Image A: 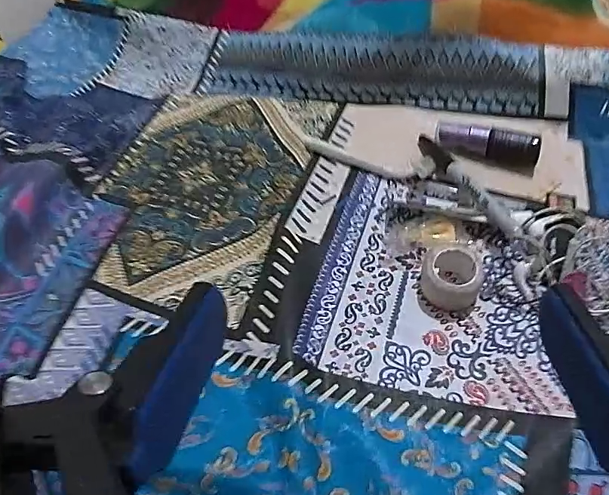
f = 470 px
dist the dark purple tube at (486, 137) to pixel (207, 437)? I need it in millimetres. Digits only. 285
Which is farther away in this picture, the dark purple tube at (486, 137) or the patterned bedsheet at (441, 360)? dark purple tube
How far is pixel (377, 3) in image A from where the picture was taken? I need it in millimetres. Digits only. 466
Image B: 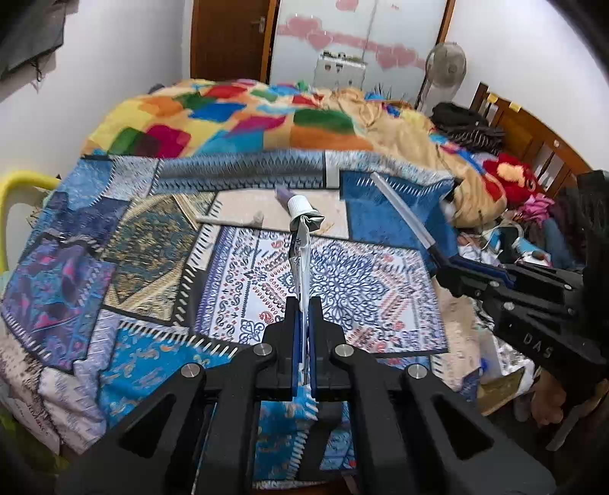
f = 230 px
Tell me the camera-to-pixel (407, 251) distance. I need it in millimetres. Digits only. 347
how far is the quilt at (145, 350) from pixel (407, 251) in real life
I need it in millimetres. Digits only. 390
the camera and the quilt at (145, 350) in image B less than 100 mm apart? no
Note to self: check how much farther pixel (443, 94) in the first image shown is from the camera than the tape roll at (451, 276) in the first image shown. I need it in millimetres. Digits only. 167
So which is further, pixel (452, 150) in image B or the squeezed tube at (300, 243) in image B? pixel (452, 150) in image B
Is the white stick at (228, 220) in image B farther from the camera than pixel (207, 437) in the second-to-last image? yes
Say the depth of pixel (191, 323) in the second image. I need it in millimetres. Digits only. 230
